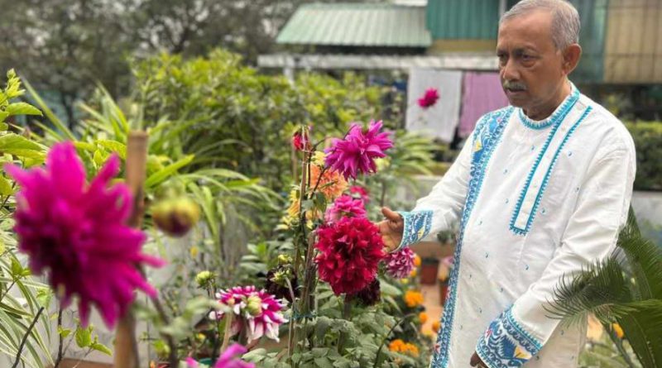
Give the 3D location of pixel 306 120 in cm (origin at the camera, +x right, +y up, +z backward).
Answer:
(-16, 42, -401)

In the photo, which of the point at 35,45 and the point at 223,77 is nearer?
the point at 223,77

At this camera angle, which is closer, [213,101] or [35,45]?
[213,101]

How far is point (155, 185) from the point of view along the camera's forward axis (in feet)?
9.80

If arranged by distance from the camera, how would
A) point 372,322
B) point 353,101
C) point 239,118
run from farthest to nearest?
1. point 353,101
2. point 239,118
3. point 372,322

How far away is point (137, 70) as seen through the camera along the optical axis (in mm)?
4457

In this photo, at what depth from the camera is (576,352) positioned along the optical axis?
147 cm

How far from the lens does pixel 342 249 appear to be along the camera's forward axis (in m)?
1.30

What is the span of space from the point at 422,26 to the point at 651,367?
9950 millimetres

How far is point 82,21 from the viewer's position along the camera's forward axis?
11773mm

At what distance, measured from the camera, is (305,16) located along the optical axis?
1188cm

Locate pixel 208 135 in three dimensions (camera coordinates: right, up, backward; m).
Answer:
(-0.83, 0.33, -4.09)

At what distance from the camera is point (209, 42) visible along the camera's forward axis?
13.4m

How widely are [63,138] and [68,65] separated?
853cm

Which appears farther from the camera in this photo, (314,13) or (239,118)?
(314,13)

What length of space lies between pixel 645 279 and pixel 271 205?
1.83m

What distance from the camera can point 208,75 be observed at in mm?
4203

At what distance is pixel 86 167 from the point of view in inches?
120

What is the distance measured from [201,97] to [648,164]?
16.8ft

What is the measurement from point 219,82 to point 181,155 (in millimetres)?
616

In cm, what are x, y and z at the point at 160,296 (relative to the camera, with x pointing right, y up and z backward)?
(-80, -53, -284)

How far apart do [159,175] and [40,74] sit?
9.31 meters

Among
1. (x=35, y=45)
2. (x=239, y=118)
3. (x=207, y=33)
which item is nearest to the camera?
(x=239, y=118)
